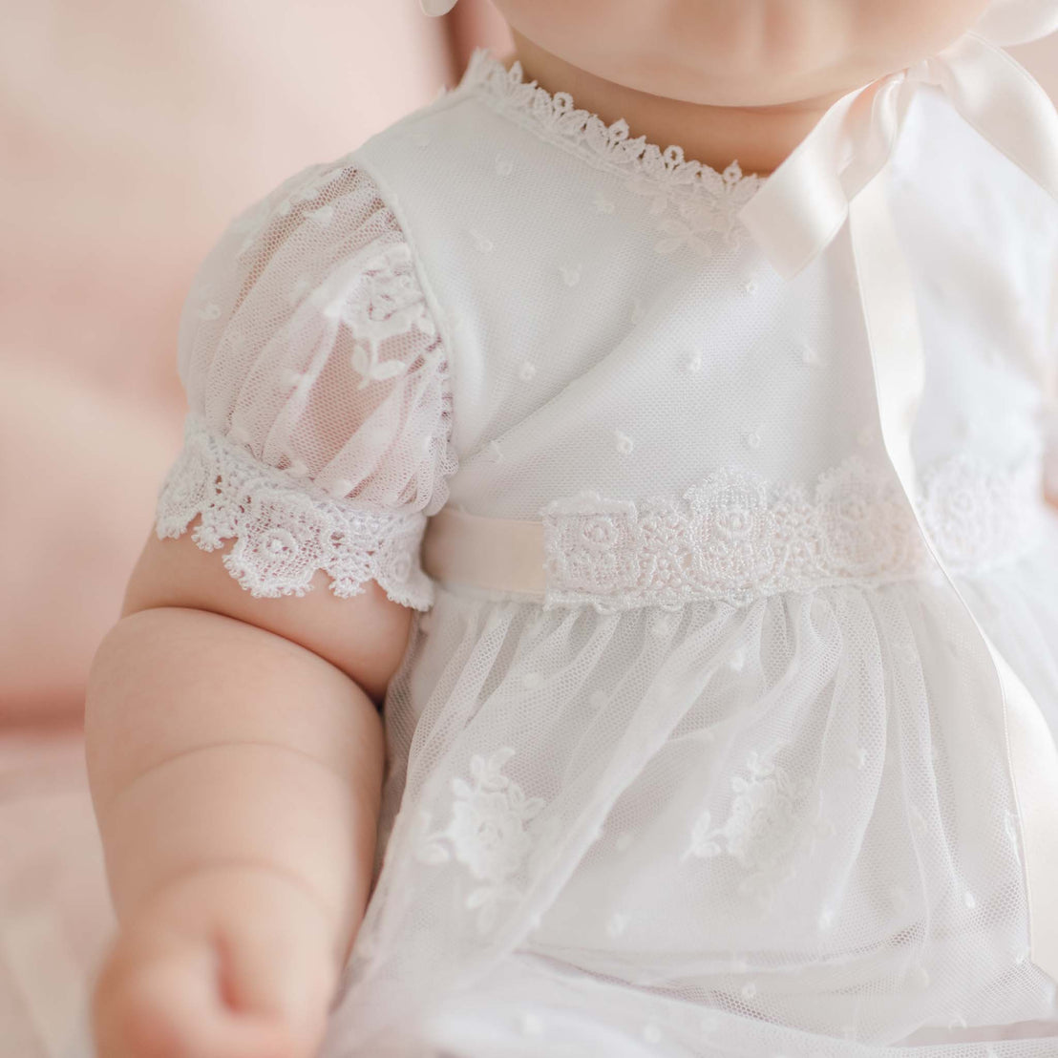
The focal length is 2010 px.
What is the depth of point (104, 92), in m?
0.609
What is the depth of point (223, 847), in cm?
45.3
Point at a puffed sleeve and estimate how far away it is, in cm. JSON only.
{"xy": [311, 397], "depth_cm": 49.1}
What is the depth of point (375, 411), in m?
0.490
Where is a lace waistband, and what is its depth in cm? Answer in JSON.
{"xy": [744, 539], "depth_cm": 51.0}
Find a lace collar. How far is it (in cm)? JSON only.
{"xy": [614, 145], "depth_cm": 51.0}
